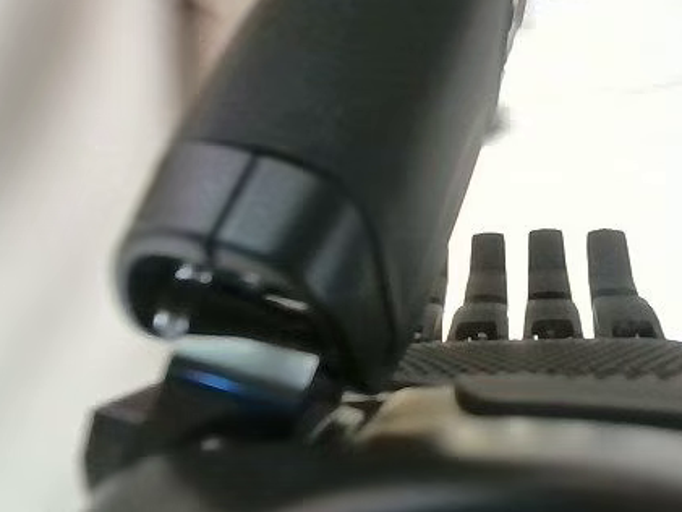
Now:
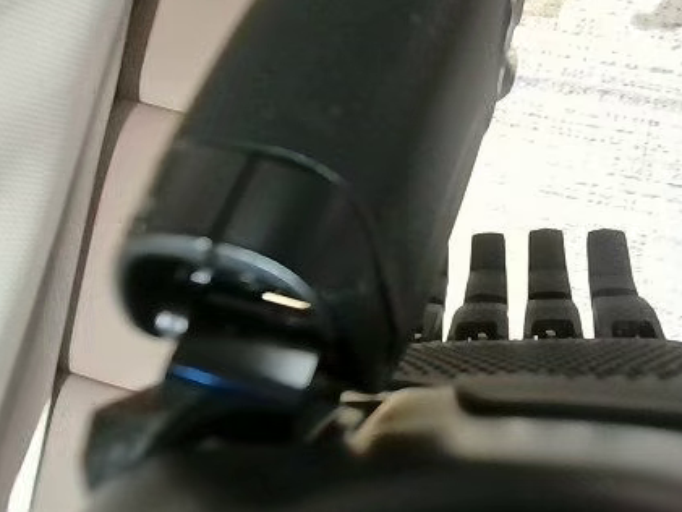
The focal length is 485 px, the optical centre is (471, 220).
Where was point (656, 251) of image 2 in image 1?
out of view
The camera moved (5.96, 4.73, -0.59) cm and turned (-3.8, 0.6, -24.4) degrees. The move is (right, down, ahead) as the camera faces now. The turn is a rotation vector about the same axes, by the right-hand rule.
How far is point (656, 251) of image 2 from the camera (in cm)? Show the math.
Same point in image 1: out of view, so can't triangulate
Estimated depth ≈ 55.5 cm
